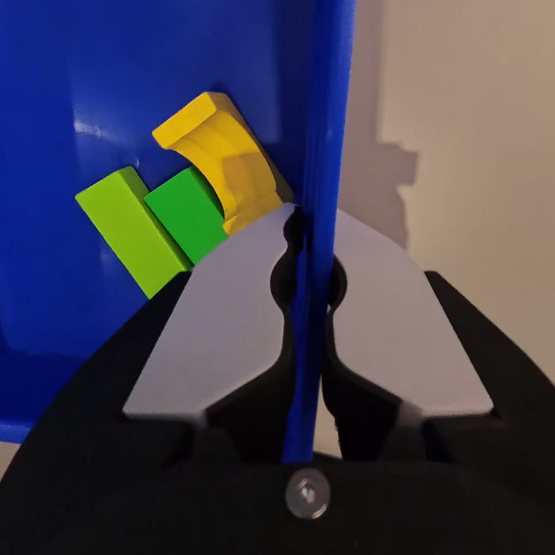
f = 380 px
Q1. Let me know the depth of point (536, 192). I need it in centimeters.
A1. 17.2 centimeters, roughly.

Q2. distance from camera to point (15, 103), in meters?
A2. Close to 0.192 meters.

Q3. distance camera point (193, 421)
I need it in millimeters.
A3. It's roughly 68 millimeters from the lens.

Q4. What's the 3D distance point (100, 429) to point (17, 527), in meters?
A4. 0.014 meters or so.

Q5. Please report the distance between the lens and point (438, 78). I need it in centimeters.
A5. 15.7 centimeters or so.

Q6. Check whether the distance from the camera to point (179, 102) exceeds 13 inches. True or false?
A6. false

